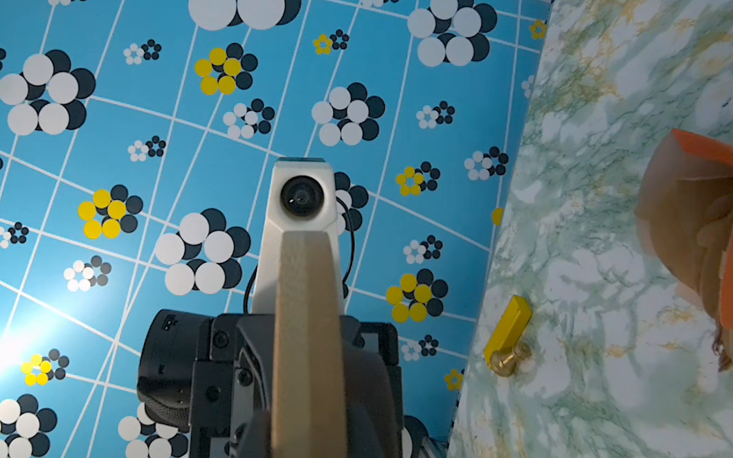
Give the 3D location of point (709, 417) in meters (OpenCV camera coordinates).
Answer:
(0.230, 0.117, 0.373)

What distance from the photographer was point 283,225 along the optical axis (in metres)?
0.230

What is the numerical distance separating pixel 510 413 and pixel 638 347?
20.1cm

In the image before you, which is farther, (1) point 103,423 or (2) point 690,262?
(1) point 103,423

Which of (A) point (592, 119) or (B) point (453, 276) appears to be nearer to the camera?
(A) point (592, 119)

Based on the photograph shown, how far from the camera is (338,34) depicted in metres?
0.739

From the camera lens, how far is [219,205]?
0.725 metres

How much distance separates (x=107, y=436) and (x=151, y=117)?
18.96 inches

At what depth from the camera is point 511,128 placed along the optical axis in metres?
0.807

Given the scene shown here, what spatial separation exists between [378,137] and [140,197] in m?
0.399

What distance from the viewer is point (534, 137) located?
689 millimetres

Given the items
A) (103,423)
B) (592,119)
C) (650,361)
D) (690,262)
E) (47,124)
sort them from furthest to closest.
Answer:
(103,423) > (47,124) > (592,119) > (650,361) > (690,262)

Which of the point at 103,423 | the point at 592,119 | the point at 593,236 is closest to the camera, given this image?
the point at 593,236

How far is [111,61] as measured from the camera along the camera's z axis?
0.674m

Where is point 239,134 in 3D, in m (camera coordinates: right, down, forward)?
(-0.206, -0.146, 0.721)

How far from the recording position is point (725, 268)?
0.870 feet

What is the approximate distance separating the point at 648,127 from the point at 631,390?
22.7 centimetres

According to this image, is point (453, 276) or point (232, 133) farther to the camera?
point (453, 276)

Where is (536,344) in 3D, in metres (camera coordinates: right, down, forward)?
(0.187, 0.118, 0.582)

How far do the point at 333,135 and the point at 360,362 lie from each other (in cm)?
63.8

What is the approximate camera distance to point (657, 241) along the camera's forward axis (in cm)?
32.7

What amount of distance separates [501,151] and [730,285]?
0.558 m

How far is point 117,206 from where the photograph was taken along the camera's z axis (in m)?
0.696
